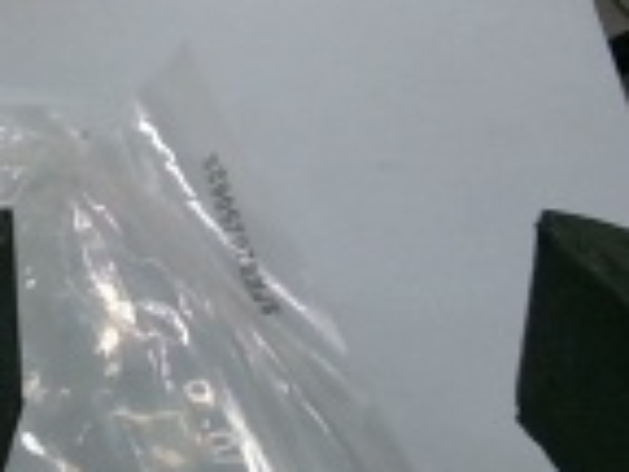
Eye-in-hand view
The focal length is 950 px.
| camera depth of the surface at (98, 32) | 274 millimeters |
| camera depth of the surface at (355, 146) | 265 millimeters |
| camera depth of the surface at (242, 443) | 190 millimeters |
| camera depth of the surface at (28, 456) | 176 millimeters |
